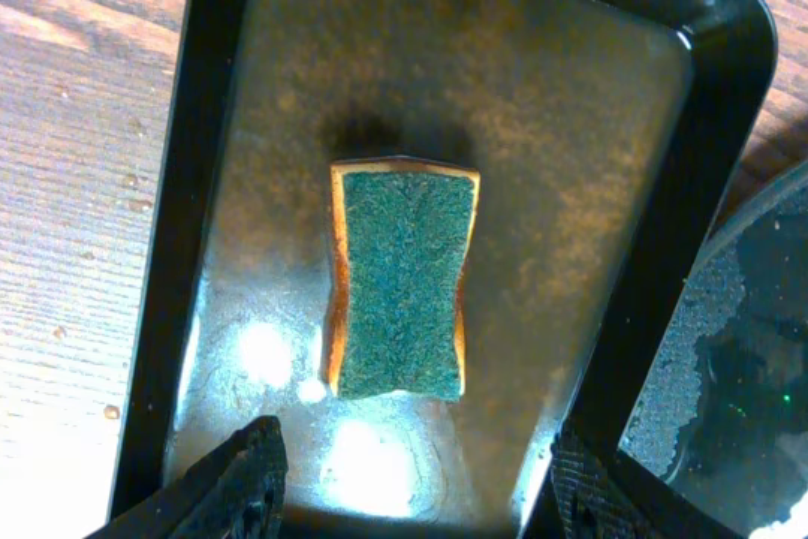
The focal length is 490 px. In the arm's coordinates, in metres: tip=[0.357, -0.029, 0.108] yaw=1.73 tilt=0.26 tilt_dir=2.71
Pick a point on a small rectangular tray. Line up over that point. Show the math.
Small rectangular tray: at (184, 225)
Going straight down, the gripper lands at: (383, 307)
Error right in the picture ≈ -0.070 m
Error up in the picture ≈ 0.030 m
Picture right, in the arm's axes = (cos(yaw), sin(yaw)) = (cos(1.73), sin(1.73)) = (-0.159, 0.987)
Picture up, in the arm's axes = (-sin(yaw), cos(yaw)) = (-0.987, -0.159)
Move = error right × picture right + error up × picture up = -0.070 × (-0.159, 0.987) + 0.030 × (-0.987, -0.159) = (-0.018, -0.074) m
Target = tip + move = (0.357, -0.029) + (-0.018, -0.074) = (0.339, -0.103) m
Distance to move = √((-0.018)² + (-0.074)²) = 0.076 m
Lined up before moving (within 0.02 m)? 0.076 ≥ 0.02, so no
